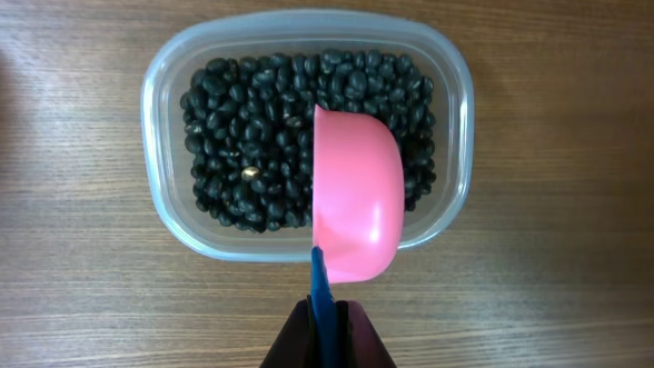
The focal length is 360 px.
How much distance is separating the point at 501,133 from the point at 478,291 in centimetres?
12.4

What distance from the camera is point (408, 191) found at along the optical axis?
0.20m

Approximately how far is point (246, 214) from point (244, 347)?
0.442 feet

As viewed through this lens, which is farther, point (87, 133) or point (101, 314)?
point (101, 314)

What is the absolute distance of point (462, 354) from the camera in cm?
29.3

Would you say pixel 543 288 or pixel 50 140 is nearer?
pixel 50 140

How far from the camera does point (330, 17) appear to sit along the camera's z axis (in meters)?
0.17

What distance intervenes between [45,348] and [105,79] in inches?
7.81

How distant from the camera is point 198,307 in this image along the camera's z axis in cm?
26.4

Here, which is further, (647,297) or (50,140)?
(647,297)

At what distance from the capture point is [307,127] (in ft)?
0.67

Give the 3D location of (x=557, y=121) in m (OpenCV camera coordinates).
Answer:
(0.170, -0.046, 0.262)

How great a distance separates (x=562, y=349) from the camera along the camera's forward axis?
0.30 meters

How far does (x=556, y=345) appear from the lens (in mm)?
300

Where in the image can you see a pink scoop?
(357, 198)

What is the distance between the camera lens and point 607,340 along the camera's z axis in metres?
0.30

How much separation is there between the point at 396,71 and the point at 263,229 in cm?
11.2

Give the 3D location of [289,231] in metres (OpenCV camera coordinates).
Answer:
(-0.021, 0.027, 0.201)
